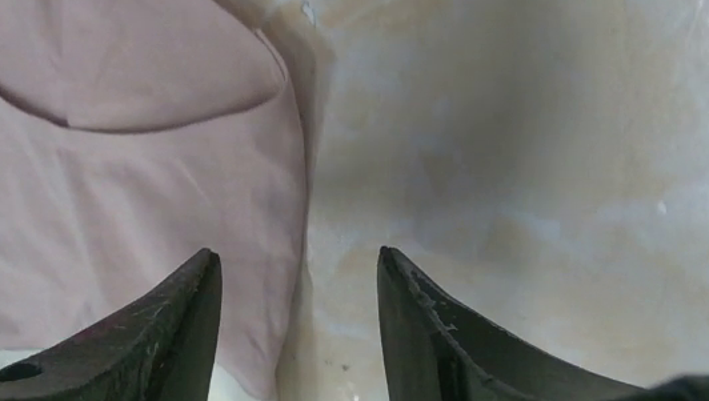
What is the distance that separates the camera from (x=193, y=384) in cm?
10.7

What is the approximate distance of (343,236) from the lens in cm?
16.6

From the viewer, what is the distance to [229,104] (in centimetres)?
16.0

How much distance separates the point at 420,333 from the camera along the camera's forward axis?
0.311ft

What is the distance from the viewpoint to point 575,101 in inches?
5.23

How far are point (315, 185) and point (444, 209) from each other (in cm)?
3.6

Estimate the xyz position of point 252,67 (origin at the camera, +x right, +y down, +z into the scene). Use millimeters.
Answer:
(-28, -36, 154)

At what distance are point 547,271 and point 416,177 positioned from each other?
41 millimetres

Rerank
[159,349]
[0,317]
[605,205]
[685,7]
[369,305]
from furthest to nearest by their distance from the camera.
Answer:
[0,317], [369,305], [605,205], [685,7], [159,349]

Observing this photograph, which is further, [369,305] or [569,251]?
[369,305]

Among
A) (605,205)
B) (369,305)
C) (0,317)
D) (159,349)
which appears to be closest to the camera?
(159,349)

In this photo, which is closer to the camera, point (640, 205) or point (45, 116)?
point (640, 205)

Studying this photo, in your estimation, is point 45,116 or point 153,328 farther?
point 45,116

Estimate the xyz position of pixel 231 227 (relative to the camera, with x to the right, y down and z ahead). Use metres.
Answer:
(-0.039, 0.008, 0.178)

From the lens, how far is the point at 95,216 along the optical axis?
0.640 feet

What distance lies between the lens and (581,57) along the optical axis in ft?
0.422

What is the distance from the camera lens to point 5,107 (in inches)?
7.47

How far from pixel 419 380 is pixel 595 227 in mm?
70

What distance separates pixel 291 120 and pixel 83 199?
0.289ft

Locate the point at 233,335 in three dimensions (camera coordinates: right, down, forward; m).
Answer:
(-0.041, 0.046, 0.195)

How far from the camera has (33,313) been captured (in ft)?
0.747

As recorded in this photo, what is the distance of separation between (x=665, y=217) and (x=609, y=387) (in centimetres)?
7.7

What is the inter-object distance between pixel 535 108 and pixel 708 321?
0.215ft
